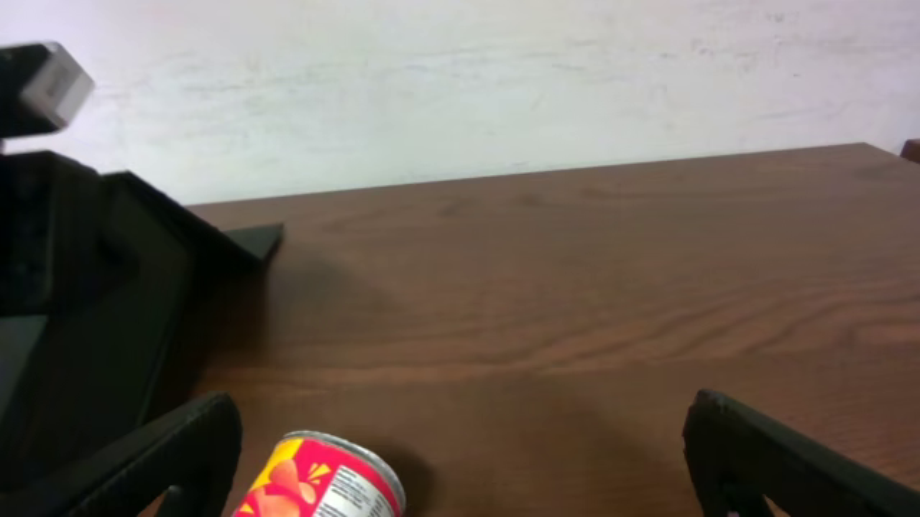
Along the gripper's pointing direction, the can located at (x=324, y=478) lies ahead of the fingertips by 6.3 cm.
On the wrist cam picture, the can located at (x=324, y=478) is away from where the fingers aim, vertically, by 9.1 cm down.
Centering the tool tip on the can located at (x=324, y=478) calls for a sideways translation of 5.4 cm left.
